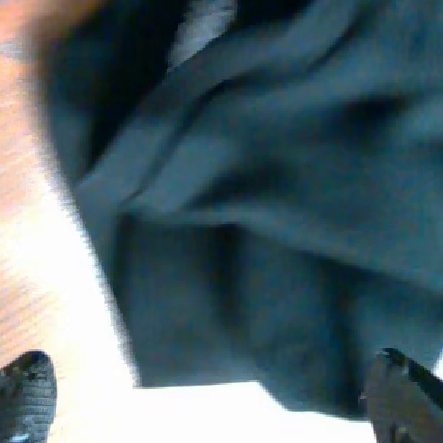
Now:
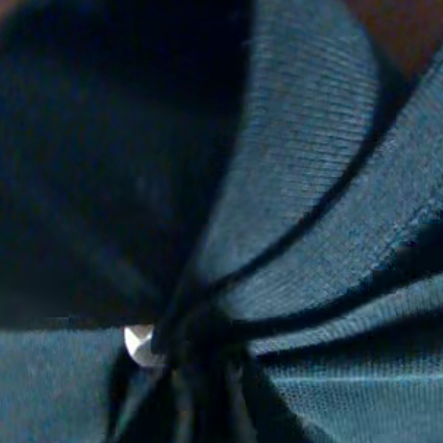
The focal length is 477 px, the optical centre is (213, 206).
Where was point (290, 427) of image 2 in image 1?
on the gripper
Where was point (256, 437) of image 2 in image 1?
on the gripper
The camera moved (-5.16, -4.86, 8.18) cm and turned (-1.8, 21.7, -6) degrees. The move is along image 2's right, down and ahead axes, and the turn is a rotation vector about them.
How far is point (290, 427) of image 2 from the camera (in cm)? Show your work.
Match in image 1: it moves with the camera, so can't triangulate
Estimated depth ≈ 6.2 cm
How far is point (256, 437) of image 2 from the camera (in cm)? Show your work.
Match in image 1: it moves with the camera, so can't triangulate
Estimated depth ≈ 6.0 cm
